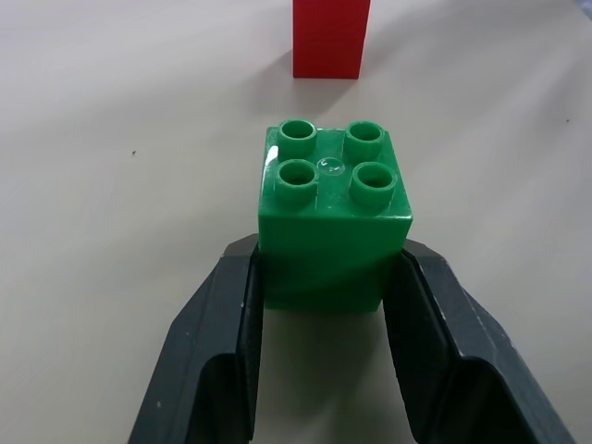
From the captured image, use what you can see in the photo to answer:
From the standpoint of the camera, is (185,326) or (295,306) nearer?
(185,326)

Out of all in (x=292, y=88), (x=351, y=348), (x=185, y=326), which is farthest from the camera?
(x=292, y=88)

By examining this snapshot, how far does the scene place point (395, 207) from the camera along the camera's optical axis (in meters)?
0.077

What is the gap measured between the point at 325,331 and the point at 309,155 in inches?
1.71

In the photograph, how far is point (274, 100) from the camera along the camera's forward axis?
0.545ft

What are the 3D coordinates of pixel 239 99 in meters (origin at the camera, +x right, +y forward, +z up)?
(-0.026, 0.167, 0.057)

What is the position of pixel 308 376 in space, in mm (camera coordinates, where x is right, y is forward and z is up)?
(3, 85, -36)

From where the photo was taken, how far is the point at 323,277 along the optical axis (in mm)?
89

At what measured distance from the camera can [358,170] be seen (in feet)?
0.259

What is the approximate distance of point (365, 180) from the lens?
0.082 m

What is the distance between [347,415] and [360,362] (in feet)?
0.039

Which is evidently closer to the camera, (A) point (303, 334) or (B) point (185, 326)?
(B) point (185, 326)

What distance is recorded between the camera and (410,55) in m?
0.181

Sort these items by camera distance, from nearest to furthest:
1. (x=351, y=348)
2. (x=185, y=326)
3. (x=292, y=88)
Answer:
(x=185, y=326), (x=351, y=348), (x=292, y=88)

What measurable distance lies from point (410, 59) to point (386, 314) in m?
0.139

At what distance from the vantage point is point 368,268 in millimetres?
86

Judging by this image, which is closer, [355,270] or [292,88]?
[355,270]

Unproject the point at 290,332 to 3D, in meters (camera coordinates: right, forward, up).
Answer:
(-0.001, 0.089, -0.027)

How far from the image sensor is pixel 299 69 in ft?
0.577

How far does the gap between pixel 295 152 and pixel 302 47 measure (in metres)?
0.102

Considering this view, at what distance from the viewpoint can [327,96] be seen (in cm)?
16.7

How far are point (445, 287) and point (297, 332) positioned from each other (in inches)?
1.46
